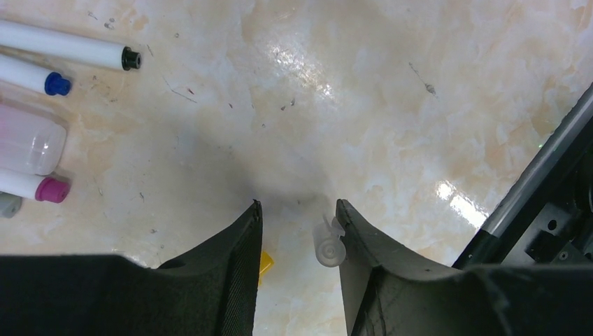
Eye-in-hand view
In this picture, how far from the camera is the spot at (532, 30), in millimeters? 169 mm
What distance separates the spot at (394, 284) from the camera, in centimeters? 6 cm
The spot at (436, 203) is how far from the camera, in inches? 7 in
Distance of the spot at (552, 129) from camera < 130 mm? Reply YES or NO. NO
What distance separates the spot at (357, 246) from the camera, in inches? 4 in
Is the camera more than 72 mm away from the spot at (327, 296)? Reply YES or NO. YES
